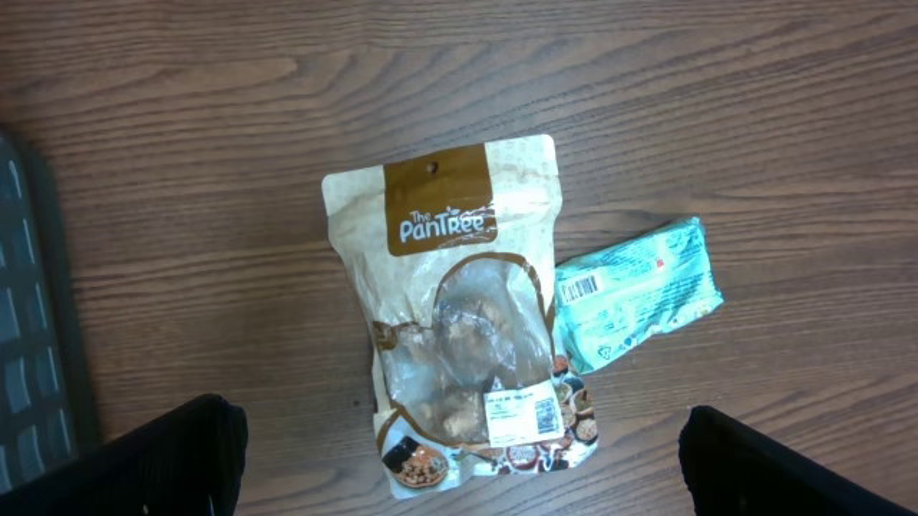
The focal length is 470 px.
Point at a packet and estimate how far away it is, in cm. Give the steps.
Position in the image: (441, 217)
Endpoints: (434, 153), (494, 473)
Apparent size = sqrt((494 - 434)^2 + (473 - 153)^2) = 326 px
True size ≈ 21.4 cm
Distance from the camera = focal length * true size / apparent size = 470 * 21.4 / 326 = 30.9 cm
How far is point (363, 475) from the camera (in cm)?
33.2
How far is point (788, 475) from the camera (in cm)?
6.7
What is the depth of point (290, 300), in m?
0.318
